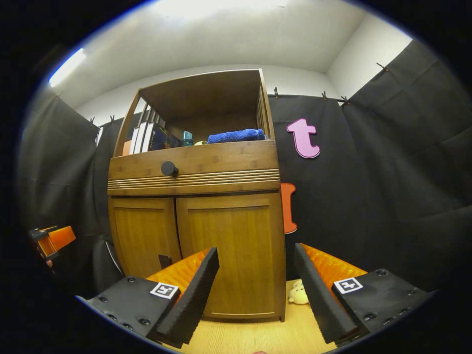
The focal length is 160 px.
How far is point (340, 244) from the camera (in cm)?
80.3
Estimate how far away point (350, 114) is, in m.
0.97
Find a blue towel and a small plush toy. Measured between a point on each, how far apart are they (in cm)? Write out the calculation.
Blue towel: pixel (236, 136), depth: about 47.2 cm
Small plush toy: pixel (297, 293), depth: about 57.1 cm
Gap across the image: about 83.8 cm
Depth gap = 57.1 - 47.2 = 9.9 cm
Total distance = sqrt(gap across the image^2 + depth gap^2) = sqrt(83.8^2 + 9.9^2) = 84.4 cm
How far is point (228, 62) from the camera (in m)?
1.60
